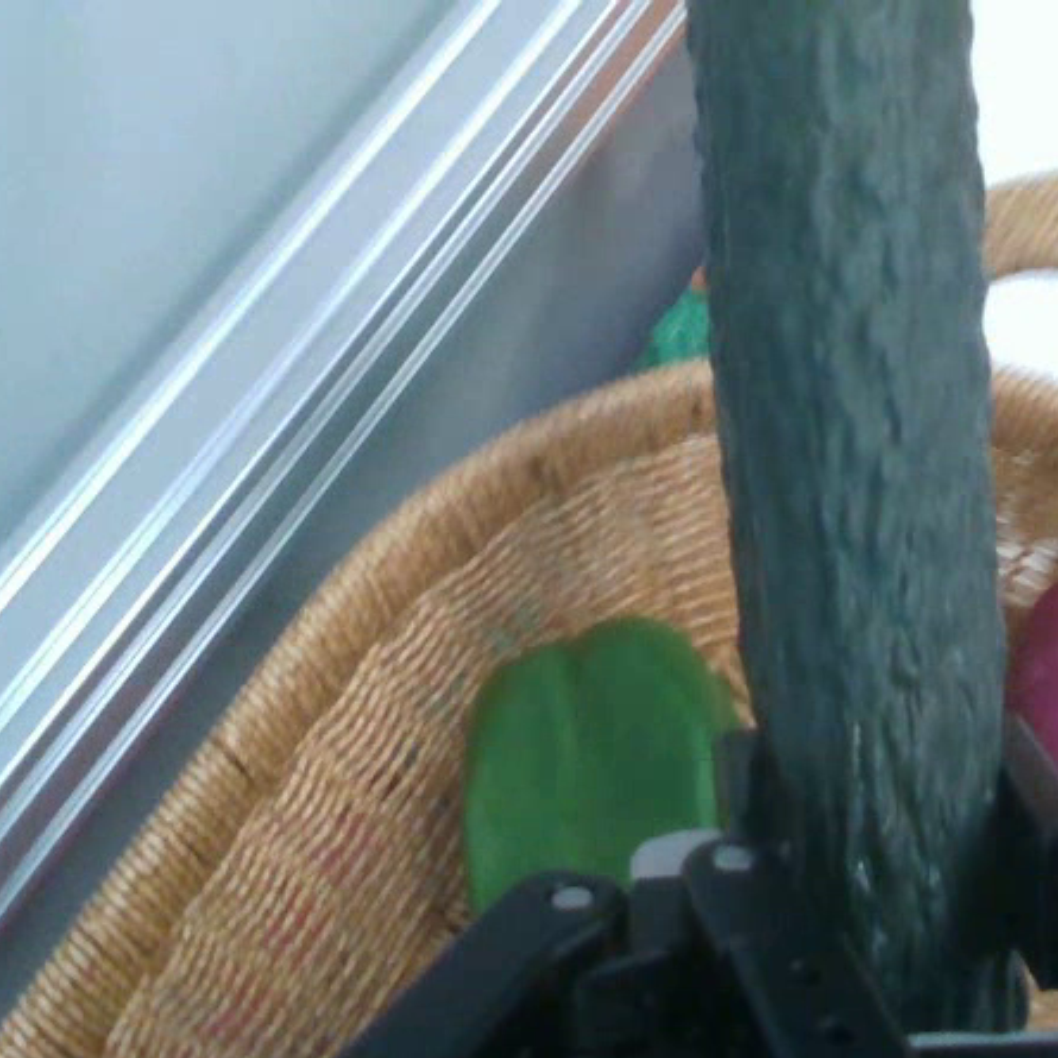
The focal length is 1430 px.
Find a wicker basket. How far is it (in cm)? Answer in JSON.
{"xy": [291, 880], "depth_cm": 34.0}
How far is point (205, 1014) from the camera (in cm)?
33.3
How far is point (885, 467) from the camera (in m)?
0.14
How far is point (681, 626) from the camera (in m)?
0.36
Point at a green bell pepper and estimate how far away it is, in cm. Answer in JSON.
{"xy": [593, 731], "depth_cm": 31.1}
